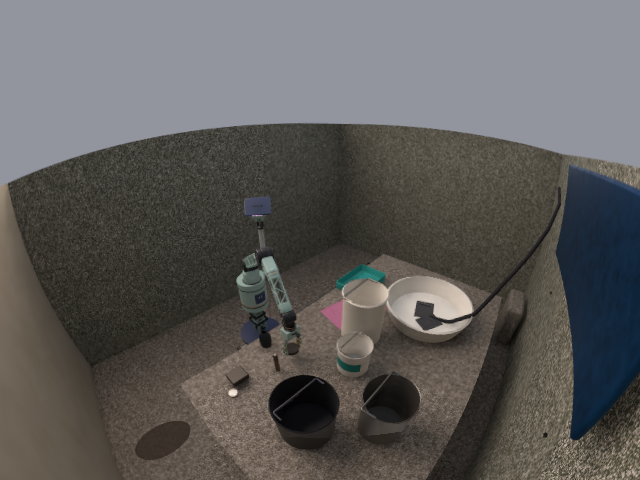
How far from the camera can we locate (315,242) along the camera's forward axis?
4.85 m

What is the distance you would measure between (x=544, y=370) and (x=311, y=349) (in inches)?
71.82

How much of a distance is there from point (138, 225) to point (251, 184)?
165.2cm

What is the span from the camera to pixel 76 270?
1.86m

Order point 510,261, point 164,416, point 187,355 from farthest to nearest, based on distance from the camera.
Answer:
point 510,261
point 187,355
point 164,416

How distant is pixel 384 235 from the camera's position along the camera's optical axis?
15.133 feet

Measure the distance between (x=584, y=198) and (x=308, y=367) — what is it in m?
2.11

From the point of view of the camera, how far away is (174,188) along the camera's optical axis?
2.60 metres

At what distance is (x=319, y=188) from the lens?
4495 millimetres

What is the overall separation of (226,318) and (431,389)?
9.188ft

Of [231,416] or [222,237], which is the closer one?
[231,416]

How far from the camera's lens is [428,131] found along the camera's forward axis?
3380mm

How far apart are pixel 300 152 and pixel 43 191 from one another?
365.3 cm

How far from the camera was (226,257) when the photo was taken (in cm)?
345.1

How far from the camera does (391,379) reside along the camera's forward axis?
48.71 inches

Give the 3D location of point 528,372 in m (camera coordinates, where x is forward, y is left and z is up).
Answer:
(1.389, -1.751, -1.113)

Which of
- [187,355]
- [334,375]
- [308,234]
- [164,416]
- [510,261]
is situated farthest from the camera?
[308,234]

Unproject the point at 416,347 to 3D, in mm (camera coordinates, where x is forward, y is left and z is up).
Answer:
(1838, -794, -884)

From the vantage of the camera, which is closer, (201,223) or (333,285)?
(201,223)

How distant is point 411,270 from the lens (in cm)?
292.2

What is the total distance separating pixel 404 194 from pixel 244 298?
306.0cm

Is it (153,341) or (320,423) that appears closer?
(320,423)

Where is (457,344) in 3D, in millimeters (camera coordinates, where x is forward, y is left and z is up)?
(1807, -1177, -895)
